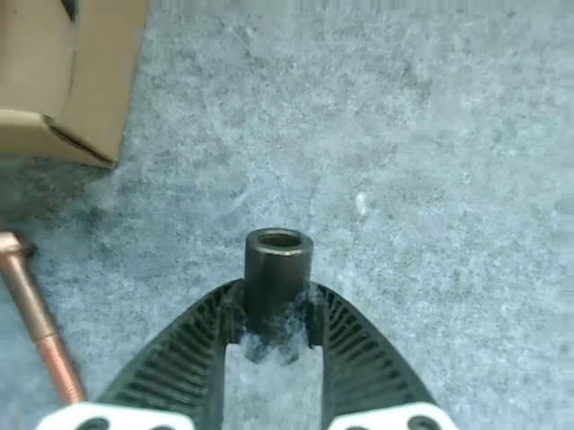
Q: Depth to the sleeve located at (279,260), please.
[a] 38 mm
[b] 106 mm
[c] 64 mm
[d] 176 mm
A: b
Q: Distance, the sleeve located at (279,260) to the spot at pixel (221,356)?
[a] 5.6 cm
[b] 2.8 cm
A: b
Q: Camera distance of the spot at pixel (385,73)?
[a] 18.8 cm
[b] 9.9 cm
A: a
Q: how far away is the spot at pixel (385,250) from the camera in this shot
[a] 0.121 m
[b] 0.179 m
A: b
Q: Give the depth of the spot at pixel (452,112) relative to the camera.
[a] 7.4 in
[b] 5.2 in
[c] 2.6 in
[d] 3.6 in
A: a
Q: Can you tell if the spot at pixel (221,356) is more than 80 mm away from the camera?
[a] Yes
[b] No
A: a
